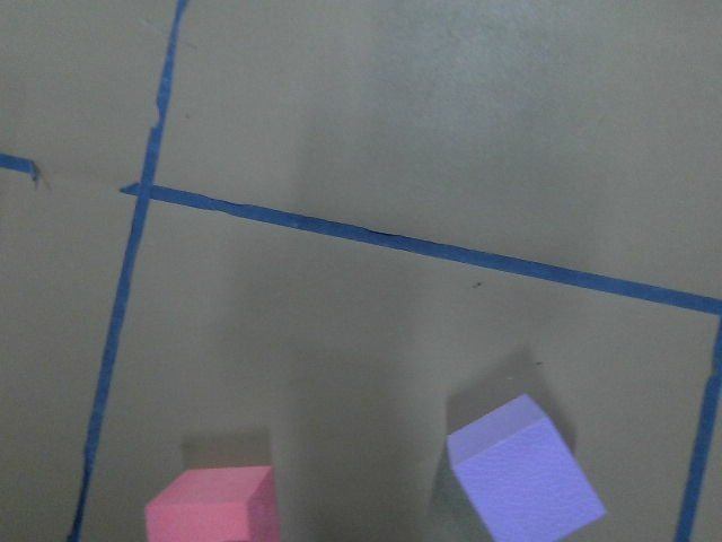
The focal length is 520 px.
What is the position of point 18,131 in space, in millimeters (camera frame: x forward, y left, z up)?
(382, 252, 101)

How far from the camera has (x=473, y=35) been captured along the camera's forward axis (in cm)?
34.9

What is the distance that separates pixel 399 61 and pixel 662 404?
0.929 feet

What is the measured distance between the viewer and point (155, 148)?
371 mm

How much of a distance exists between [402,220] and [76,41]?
0.891 feet

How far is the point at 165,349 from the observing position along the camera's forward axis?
0.367 m

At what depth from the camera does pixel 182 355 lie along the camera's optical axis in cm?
36.6

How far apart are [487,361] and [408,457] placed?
0.083 meters

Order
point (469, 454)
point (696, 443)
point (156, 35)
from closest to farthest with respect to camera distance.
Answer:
point (469, 454) → point (696, 443) → point (156, 35)

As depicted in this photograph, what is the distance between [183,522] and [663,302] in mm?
321

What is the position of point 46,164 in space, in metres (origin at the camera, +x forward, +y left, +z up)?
(0.379, 0.230, 0.076)

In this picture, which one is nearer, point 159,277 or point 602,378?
point 602,378

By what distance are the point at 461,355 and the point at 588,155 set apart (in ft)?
0.508

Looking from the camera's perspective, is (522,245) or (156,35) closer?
(522,245)

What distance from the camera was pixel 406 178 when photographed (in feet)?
1.156

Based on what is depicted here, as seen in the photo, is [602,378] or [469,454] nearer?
[469,454]

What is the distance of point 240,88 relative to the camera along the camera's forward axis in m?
0.365

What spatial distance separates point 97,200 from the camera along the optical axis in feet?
1.228

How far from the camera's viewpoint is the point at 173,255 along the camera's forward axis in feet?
1.206

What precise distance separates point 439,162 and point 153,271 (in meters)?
0.213

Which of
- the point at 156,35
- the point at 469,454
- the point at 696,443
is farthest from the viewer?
the point at 156,35

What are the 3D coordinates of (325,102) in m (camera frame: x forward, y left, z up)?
(0.359, 0.025, 0.115)

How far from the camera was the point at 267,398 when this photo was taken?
35.9cm
